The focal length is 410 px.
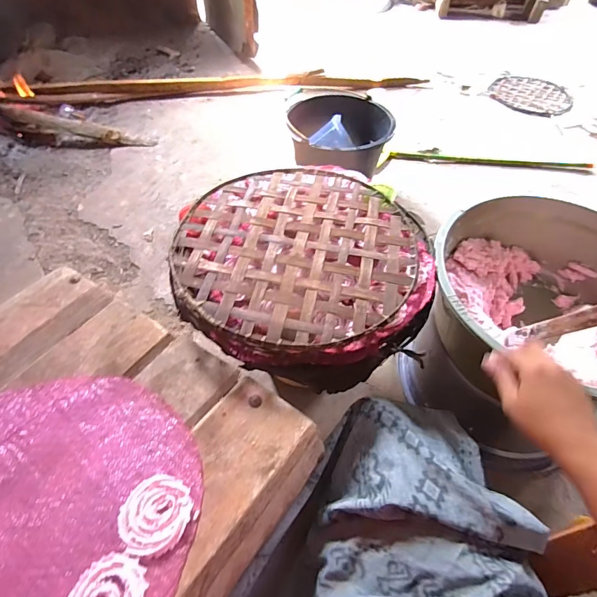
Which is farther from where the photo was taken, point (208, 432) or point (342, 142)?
point (342, 142)

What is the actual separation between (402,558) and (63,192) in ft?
4.75

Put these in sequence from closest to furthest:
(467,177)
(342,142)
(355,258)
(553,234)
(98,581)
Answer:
(98,581) → (355,258) → (553,234) → (342,142) → (467,177)

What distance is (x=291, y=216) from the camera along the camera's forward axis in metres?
0.71

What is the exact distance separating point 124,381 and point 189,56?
2.04 meters

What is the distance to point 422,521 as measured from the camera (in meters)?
0.48

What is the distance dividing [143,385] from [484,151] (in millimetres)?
1476

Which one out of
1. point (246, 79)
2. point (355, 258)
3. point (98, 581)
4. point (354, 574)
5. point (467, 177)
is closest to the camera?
point (98, 581)

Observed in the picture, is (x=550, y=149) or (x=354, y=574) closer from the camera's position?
(x=354, y=574)

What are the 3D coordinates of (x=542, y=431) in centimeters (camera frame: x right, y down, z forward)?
(23.9, 12.9, 39.7)

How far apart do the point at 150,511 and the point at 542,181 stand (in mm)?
1393

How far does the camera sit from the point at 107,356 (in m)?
0.59

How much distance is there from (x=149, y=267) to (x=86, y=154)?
2.284ft

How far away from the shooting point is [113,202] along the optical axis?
4.358ft

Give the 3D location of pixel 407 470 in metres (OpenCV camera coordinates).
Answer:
(0.134, 0.210, 0.505)

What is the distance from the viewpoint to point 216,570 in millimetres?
442

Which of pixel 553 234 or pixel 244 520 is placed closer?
pixel 244 520

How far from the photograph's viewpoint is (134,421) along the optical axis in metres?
0.53

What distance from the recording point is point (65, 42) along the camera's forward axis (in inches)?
80.09

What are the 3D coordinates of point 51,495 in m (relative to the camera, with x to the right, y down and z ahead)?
(-0.276, 0.219, 0.477)

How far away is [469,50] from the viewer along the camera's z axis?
216.5 centimetres

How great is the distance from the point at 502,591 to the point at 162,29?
2.74 meters

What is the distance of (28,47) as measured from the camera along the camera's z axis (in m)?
1.81
